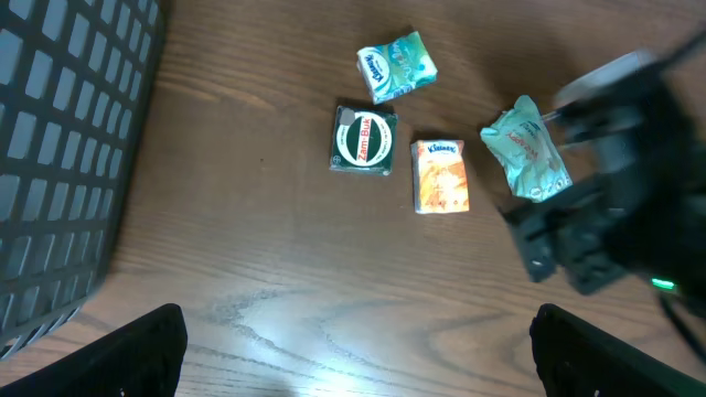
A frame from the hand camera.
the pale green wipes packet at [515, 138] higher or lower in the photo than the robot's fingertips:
higher
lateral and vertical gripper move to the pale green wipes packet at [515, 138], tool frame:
right: 166 mm, down: 34 mm
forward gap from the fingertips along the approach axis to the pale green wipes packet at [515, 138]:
290 mm
